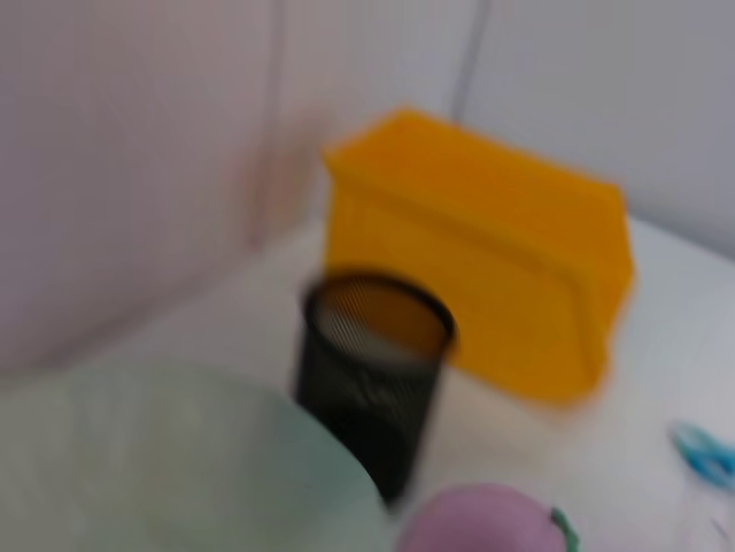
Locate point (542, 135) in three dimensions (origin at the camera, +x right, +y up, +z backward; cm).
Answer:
(22.0, 17.3, -84.8)

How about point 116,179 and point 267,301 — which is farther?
point 267,301

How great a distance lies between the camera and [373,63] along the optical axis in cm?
63.1

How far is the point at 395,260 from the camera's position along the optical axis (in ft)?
1.615

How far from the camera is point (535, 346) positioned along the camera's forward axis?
444 mm

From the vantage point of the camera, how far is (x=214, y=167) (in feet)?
1.592

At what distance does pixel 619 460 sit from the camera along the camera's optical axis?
46.5 cm

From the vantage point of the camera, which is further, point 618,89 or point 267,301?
point 618,89

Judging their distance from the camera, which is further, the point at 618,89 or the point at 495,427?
the point at 618,89

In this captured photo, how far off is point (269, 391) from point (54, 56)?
194 mm

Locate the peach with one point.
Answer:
(488, 521)

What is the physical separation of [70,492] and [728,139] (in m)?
0.727

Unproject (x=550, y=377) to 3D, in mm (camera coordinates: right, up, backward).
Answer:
(121, -63, -446)

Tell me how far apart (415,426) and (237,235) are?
239 millimetres

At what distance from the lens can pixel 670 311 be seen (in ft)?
2.091

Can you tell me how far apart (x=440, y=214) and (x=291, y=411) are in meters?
0.168

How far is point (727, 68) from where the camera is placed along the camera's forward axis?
73.4 cm

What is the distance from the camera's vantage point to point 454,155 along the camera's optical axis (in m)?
0.574
